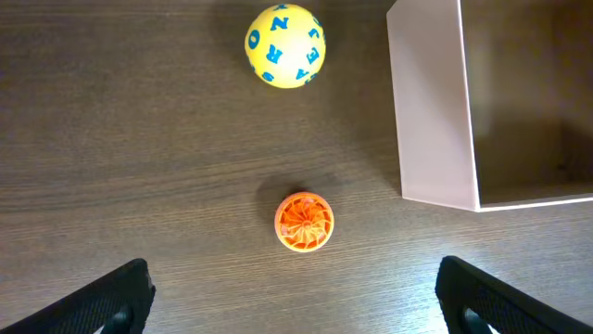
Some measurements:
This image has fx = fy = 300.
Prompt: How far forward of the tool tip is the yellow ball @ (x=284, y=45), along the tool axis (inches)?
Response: 6.7

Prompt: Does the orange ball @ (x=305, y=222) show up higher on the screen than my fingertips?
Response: yes

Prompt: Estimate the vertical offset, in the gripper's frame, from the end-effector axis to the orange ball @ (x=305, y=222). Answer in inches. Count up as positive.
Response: -3.3

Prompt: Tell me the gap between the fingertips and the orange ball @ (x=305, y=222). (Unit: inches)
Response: 6.4

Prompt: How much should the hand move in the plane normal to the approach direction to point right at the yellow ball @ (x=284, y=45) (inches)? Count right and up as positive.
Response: (-0.4, 2.2)

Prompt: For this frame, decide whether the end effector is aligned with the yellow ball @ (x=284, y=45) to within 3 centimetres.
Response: no

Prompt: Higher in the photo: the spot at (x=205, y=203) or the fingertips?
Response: the spot at (x=205, y=203)

